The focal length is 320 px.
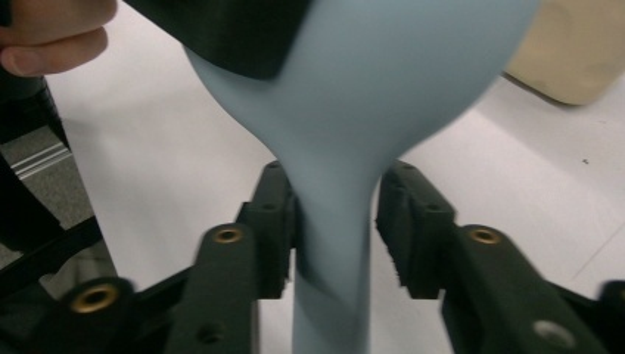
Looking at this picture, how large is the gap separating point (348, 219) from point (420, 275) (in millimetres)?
23

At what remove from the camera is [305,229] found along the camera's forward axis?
0.303 ft

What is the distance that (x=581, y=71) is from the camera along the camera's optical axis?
0.699 ft

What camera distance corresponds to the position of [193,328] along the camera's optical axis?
0.049 meters

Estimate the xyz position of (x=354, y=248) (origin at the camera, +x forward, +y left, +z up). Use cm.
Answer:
(9.2, -1.3, -2.0)

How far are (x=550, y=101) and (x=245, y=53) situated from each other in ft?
0.894

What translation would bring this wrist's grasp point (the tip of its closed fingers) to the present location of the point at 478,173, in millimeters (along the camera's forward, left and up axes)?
(104, -105, 11)

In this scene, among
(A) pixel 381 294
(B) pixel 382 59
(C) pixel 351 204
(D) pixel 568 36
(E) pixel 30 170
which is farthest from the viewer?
(E) pixel 30 170

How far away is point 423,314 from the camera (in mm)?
172

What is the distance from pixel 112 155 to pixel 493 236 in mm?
263

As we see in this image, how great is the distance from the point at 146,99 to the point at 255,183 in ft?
0.453

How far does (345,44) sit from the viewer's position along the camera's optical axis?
6.7 centimetres

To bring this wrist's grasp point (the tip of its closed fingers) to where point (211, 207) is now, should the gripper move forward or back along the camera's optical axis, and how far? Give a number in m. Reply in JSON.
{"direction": "forward", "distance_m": 0.104}

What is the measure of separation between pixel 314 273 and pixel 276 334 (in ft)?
0.320

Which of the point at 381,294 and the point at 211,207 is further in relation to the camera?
the point at 211,207

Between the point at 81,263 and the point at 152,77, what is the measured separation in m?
0.174

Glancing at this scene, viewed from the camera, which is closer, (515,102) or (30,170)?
(515,102)

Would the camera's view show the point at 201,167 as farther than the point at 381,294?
Yes

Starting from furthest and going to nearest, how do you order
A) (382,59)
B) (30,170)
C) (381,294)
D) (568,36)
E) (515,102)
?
(30,170)
(515,102)
(568,36)
(381,294)
(382,59)

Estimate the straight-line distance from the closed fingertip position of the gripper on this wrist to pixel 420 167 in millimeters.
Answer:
129

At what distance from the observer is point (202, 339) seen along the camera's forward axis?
4.9cm

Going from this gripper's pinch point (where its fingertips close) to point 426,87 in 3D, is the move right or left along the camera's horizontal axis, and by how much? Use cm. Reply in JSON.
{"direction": "right", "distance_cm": 1.7}

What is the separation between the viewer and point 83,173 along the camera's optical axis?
240 mm

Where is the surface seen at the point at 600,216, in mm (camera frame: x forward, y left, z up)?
(195, -178, -23)

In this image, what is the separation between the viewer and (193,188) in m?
0.225

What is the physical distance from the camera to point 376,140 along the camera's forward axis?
79 millimetres

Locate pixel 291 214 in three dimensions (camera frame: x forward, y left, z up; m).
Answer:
(0.088, 0.005, -0.010)
